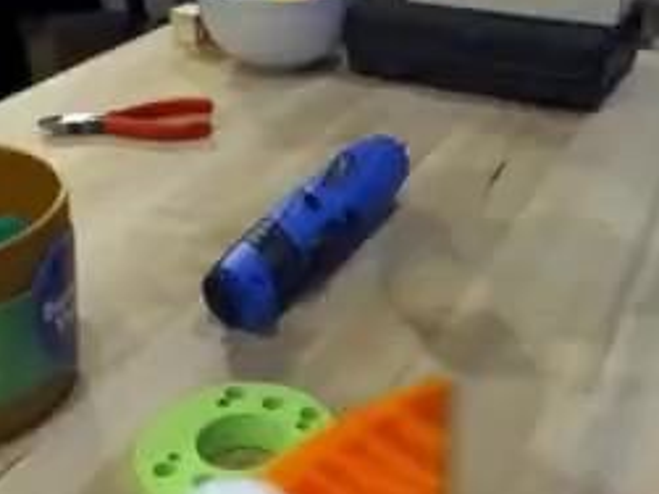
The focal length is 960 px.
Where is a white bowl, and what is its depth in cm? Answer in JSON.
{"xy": [279, 35], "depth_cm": 82.6}
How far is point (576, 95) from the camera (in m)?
0.785
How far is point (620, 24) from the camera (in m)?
0.805
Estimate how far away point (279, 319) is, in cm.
52.6
